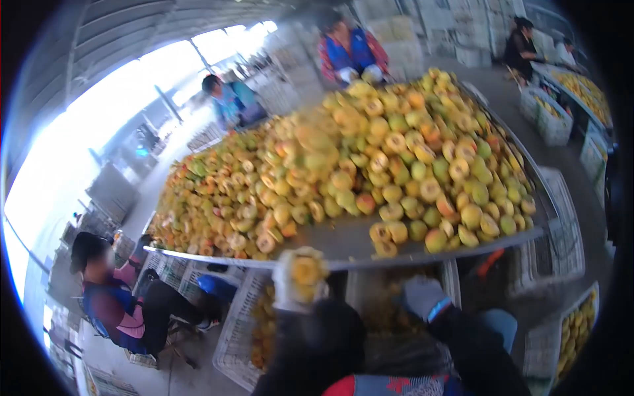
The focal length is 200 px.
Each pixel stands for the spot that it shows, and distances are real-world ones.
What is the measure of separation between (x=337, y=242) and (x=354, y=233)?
2.45 inches

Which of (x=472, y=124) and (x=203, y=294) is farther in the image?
(x=203, y=294)

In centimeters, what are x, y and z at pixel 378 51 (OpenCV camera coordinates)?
(44.8, -97.0, 104.9)

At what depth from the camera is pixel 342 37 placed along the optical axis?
1.013 metres

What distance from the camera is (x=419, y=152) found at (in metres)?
0.501

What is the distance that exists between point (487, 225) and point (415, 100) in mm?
452

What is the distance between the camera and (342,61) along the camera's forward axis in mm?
1131

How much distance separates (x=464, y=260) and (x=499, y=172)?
1.179 feet

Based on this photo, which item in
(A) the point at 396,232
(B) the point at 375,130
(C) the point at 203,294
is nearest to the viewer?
(A) the point at 396,232

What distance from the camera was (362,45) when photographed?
3.437ft

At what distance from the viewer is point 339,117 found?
62.1cm

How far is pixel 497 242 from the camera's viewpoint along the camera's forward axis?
34.1 cm

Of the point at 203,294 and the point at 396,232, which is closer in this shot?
the point at 396,232

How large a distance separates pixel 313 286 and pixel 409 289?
0.205 m

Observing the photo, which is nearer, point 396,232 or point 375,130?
point 396,232

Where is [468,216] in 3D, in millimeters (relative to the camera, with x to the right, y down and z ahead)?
(403, 52, 408)

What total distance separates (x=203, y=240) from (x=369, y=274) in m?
0.725

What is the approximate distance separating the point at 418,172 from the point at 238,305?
83.7cm

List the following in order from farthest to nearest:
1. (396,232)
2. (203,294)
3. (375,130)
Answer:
(203,294) → (375,130) → (396,232)

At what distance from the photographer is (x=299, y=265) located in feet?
1.326

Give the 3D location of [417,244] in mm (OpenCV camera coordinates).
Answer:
(274, 124, 464)

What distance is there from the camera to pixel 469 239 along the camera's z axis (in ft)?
1.167

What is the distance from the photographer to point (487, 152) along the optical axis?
433 millimetres
